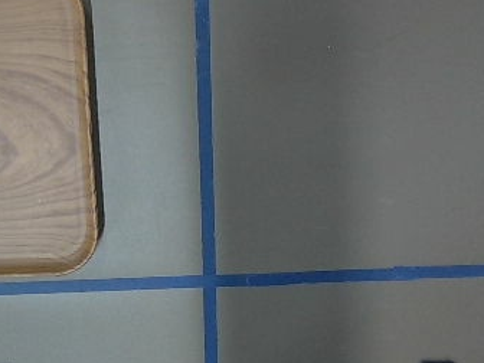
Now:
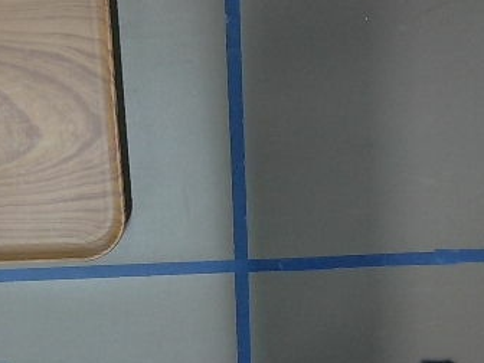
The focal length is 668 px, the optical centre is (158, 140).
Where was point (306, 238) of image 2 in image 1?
[271, 254]
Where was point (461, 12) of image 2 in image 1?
[417, 41]
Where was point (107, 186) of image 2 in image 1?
[80, 203]
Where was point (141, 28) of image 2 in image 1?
[116, 51]
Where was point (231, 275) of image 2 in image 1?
[200, 290]
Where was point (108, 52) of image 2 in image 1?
[83, 74]
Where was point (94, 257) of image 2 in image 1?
[67, 271]
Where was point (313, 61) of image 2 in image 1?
[279, 85]
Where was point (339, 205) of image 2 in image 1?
[303, 223]
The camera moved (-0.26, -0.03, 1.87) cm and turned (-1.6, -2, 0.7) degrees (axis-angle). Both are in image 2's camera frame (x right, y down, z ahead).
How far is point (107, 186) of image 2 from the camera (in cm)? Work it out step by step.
In image 1: (80, 203)
Lens distortion: small
Corrected for the turn = (80, 203) rotated by (1.6, 2, -0.7) degrees = (104, 185)
Parallax in x = 104 - 107 = -3 px, too small to triangulate
Estimated depth ≈ 48.1 cm
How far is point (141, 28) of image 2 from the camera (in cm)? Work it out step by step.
In image 1: (116, 51)
Lens distortion: small
Corrected for the turn = (116, 51) rotated by (1.6, 2, -0.7) degrees = (138, 32)
Parallax in y = 32 - 28 = 4 px, too small to triangulate
Estimated depth ≈ 45.3 cm
